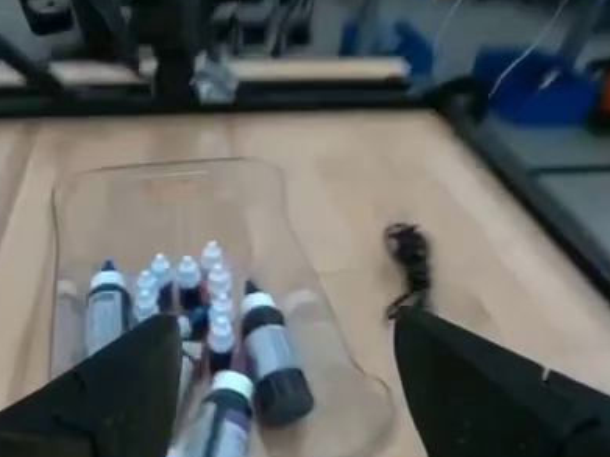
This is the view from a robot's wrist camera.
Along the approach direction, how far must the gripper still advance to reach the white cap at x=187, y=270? 0.258 m
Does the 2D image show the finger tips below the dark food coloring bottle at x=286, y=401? no
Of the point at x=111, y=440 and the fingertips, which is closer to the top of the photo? the fingertips
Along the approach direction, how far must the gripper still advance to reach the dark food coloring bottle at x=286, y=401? 0.155 m
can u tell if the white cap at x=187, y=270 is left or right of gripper left
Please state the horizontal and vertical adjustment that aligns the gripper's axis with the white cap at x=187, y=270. 0.051 m left / 0.100 m down
